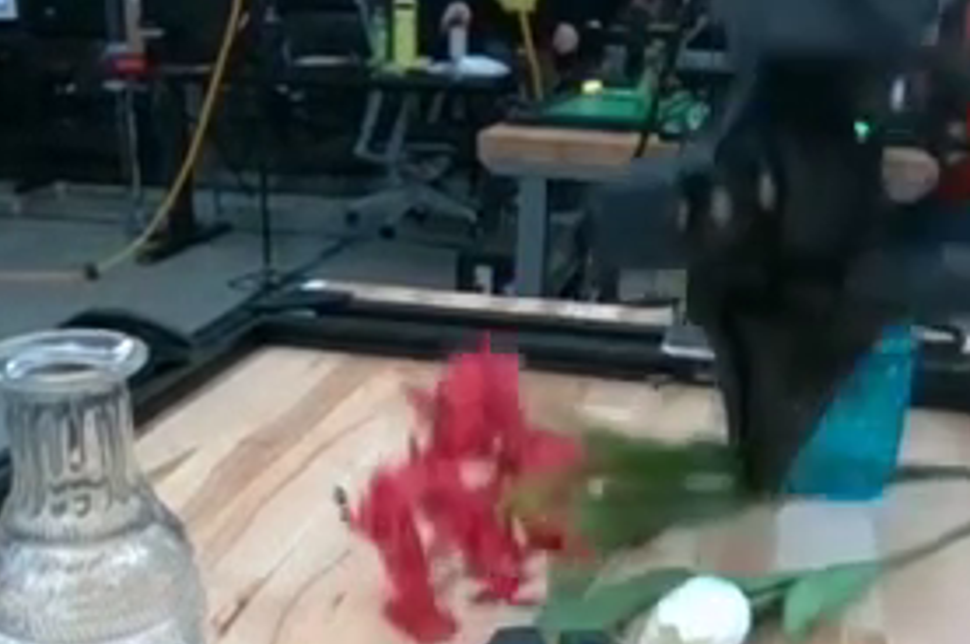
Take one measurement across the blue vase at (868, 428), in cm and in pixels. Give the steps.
Physical size ≈ 8.2 cm
Edge pixels: (825, 497), (915, 356)
Size in the image = √((915 - 825)² + (497 - 356)²) = 167 px
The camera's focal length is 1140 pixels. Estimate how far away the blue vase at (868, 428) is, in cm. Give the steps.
Distance from the camera = focal length · physical size / size in the image = 1140 · 8.2 / 167 = 56.0 cm
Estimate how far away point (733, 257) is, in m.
0.387
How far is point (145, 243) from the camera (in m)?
4.602
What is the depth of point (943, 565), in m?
0.514
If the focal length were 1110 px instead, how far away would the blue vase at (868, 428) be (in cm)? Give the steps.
Distance from the camera = focal length · physical size / size in the image = 1110 · 8.2 / 167 = 54.5 cm
